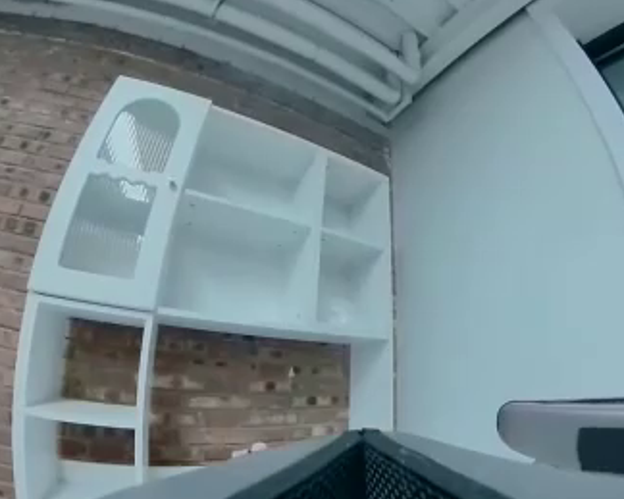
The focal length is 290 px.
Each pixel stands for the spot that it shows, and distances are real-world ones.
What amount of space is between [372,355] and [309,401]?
0.31 m

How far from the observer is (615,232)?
57.0cm

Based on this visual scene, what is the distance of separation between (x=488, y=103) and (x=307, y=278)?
1126 mm

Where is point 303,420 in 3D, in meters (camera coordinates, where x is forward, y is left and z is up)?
(0.955, 0.046, -0.625)

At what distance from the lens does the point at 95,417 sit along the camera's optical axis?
1.626 ft

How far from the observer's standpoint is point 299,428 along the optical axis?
938 mm

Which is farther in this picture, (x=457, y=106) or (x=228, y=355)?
(x=457, y=106)

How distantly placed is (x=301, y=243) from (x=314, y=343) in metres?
0.41

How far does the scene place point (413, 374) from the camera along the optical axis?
1.13 meters

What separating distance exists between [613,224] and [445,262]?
2.122ft

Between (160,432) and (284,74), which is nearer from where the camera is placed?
(160,432)

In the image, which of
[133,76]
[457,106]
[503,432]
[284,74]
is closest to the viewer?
[503,432]

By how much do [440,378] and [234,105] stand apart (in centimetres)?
148.7

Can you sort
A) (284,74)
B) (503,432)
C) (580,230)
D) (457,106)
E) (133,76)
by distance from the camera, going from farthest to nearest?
(284,74) > (457,106) > (133,76) > (580,230) > (503,432)

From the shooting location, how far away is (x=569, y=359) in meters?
0.60

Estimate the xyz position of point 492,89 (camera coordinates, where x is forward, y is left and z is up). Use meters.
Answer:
(1.106, -0.782, 0.756)

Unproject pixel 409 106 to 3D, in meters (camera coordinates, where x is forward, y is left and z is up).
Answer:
(1.652, -0.567, 0.886)

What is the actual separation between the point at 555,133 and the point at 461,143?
0.45 metres

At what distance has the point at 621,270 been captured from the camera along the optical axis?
1.751ft

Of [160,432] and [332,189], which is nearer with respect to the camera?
[160,432]

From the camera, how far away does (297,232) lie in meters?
0.92

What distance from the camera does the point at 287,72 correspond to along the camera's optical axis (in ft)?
4.64

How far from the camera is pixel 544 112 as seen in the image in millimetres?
855
